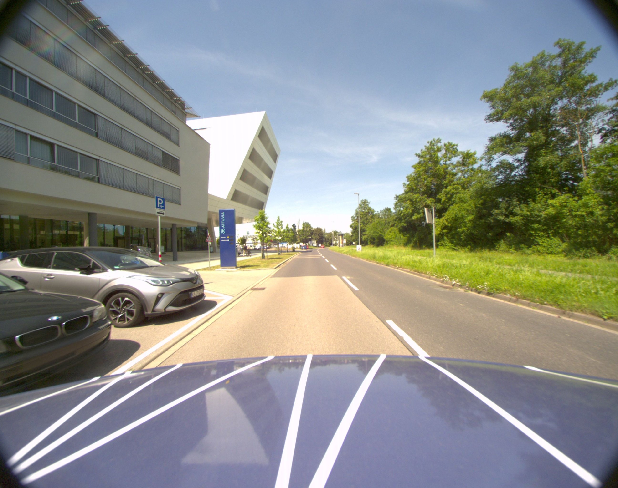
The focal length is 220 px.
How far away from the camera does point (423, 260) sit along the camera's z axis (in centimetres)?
1162

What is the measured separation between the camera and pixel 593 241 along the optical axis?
14.1 metres

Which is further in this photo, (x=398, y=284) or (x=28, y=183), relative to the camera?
(x=28, y=183)

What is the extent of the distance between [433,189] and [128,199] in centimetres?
4211

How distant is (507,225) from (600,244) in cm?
770

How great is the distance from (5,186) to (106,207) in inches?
206

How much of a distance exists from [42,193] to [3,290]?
15.2m

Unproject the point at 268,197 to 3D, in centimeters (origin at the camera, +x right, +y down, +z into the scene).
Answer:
(-1012, -1179, 5249)

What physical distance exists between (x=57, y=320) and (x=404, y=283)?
9571mm

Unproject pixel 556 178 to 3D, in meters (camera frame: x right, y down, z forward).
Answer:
(20.54, -5.64, 18.10)

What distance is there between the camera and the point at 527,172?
19474 mm

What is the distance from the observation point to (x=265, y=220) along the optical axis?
2235cm

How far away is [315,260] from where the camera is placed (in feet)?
69.5

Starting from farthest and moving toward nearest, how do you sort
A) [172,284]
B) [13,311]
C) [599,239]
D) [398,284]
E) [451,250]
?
[451,250], [599,239], [398,284], [172,284], [13,311]

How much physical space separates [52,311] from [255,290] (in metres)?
5.78

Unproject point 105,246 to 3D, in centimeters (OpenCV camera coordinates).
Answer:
(-2860, 1, 3023)

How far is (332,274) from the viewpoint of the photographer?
11592 millimetres

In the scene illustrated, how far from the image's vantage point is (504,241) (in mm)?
20825

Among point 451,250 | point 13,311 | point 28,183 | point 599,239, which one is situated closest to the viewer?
point 13,311

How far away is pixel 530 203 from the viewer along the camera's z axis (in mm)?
18708

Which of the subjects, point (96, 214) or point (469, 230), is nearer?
point (96, 214)

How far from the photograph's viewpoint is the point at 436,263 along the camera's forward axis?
10.2 m

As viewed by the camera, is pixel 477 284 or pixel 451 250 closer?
pixel 477 284
